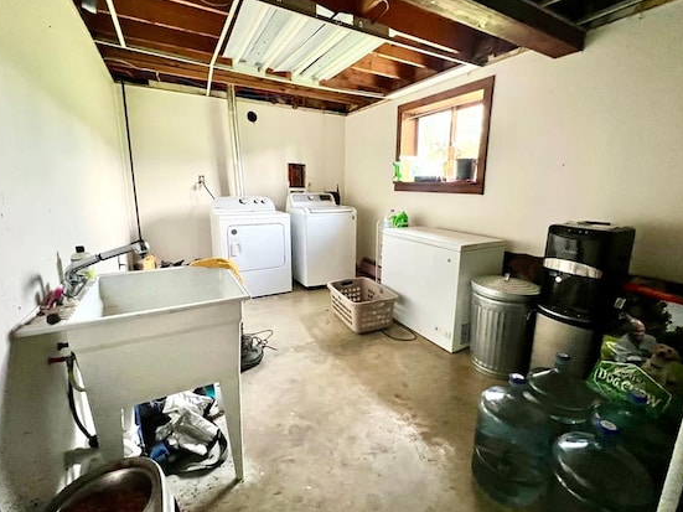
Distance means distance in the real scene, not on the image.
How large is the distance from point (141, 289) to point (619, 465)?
6.95ft

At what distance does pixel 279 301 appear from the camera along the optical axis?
11.5ft

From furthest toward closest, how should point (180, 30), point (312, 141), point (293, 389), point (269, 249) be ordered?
point (312, 141)
point (269, 249)
point (180, 30)
point (293, 389)

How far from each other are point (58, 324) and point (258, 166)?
11.2 feet

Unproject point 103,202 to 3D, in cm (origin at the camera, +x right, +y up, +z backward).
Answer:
(-176, 41, -237)

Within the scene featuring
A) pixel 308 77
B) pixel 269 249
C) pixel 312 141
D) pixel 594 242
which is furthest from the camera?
pixel 312 141

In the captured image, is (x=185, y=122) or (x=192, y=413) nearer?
(x=192, y=413)

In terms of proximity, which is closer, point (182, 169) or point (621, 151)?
point (621, 151)

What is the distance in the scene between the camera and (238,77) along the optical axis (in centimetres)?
325

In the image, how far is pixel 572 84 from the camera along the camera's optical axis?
1.88m

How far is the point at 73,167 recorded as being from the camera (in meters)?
1.69

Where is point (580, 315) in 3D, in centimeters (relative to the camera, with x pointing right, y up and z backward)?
(133, -33, -162)

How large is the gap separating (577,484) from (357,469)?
883 mm

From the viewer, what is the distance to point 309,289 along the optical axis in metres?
3.90

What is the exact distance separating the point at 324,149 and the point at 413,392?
3.54 m

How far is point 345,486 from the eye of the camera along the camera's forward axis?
140cm

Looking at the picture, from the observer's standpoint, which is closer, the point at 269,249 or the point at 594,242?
the point at 594,242

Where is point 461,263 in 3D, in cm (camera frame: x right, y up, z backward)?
(89, -5, -219)

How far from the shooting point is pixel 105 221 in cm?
240

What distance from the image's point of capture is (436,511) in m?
1.28

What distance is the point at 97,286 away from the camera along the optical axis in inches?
59.6

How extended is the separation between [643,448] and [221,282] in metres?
1.91

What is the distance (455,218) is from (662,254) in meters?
1.49
